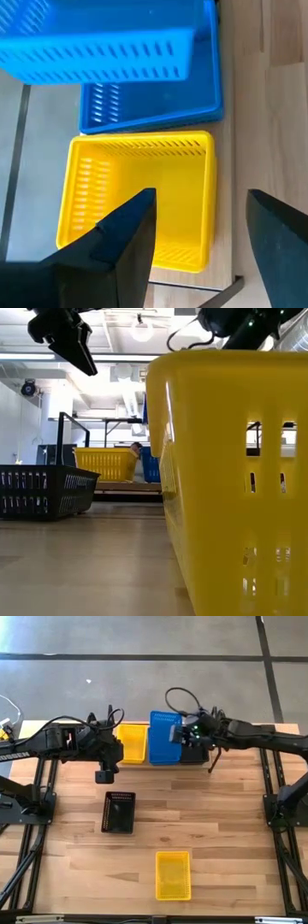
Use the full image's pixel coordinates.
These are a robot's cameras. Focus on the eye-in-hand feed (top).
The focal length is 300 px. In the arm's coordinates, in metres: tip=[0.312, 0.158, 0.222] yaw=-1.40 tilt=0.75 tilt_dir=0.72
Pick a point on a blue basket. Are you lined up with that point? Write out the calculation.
Blue basket: at (150, 106)
Where the gripper would land if lowered straight down: (290, 224)
Gap right in the image ≈ -0.143 m
Gap up in the image ≈ 0.140 m
Image right, in the arm's axes = (cos(yaw), sin(yaw)) = (cos(-1.40), sin(-1.40)) = (0.170, -0.985)
Image up, in the arm's axes = (-sin(yaw), cos(yaw)) = (0.985, 0.170)
Move = gap right × image right + gap up × image up = -0.143 × (0.170, -0.985) + 0.140 × (0.985, 0.170) = (0.114, 0.165) m
Goal = tip + move = (0.312, 0.158) + (0.114, 0.165) = (0.426, 0.323) m
Distance to move = √(0.114² + 0.165²) = 0.201 m
Lined up (within 0.02 m)? 0.201 ≥ 0.02, so no
